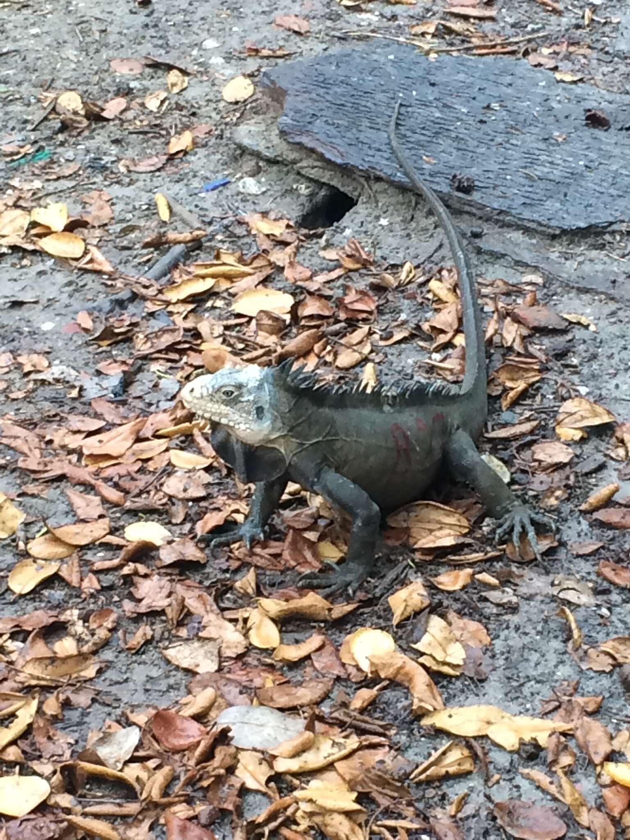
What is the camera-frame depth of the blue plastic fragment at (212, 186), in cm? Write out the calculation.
Edges: (197, 192), (229, 178)
True size across the line of sight ~ 18.6 cm
Size in pixels = sqrt((229 - 197)**2 + (192 - 178)**2) = 35 px
Focal length ~ 1060 px
Distance = focal length * true size / size in pixels = 1060 * 18.6 / 35 = 563.3 cm
